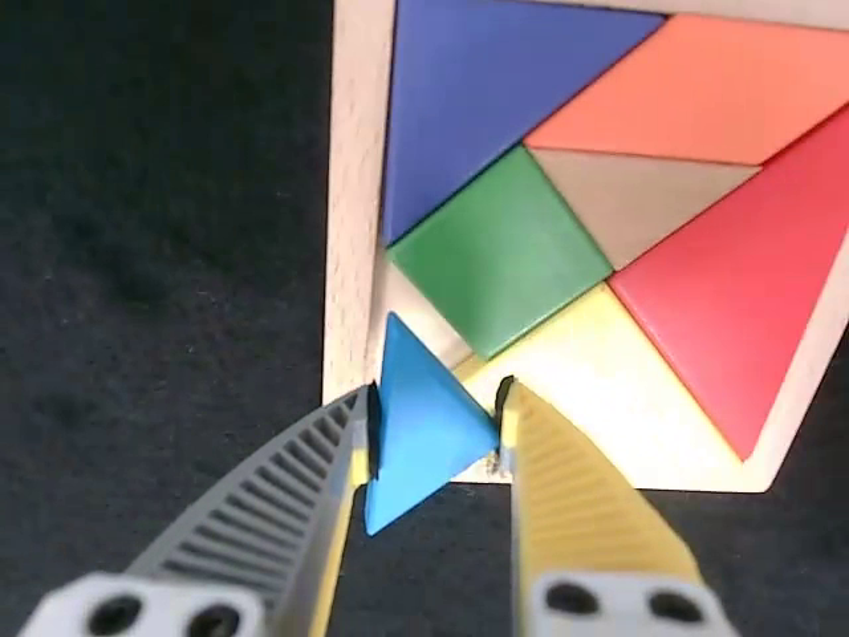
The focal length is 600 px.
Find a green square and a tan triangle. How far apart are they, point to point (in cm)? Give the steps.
Green square: at (498, 259), depth ≈ 12.9 cm
Tan triangle: at (637, 199), depth ≈ 12.6 cm
Difference across the image ≈ 3.1 cm
Depth difference = 12.9 − 12.6 = 0.3 cm
Distance = √(difference across the image² + depth difference²) = √(3.1² + 0.3²) = 3.1 cm
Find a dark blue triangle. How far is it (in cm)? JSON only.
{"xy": [491, 80], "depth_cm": 11.3}
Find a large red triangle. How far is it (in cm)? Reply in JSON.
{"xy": [730, 293], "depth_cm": 13.8}
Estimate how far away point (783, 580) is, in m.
0.189
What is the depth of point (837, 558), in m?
0.185
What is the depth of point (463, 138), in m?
0.118
